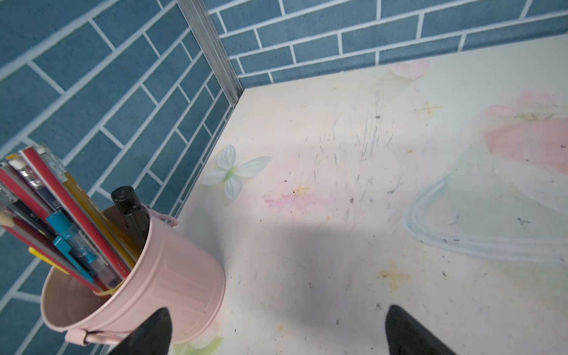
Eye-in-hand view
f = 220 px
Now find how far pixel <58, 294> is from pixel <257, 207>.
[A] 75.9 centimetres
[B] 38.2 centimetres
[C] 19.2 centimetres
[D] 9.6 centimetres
C

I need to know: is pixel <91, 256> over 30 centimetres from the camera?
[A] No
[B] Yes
A

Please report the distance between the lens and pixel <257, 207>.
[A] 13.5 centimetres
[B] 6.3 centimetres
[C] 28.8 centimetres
C

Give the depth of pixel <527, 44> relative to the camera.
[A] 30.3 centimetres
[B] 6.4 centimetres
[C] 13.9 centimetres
A

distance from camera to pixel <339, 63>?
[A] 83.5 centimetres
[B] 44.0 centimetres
B

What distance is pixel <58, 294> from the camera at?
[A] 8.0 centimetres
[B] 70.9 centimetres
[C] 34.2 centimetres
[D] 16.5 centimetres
D

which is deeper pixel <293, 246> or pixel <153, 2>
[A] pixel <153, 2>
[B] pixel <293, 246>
A

